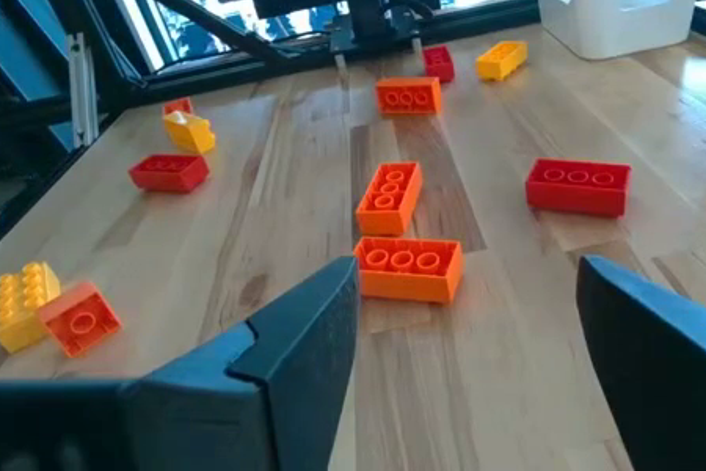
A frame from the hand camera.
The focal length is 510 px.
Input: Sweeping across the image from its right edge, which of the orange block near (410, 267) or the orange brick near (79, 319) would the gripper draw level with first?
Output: The orange block
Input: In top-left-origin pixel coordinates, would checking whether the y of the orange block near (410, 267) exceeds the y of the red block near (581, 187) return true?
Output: Yes
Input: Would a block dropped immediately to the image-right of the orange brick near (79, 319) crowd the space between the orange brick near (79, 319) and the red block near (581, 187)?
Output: Yes
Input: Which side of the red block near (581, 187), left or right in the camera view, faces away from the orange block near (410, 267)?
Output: Right
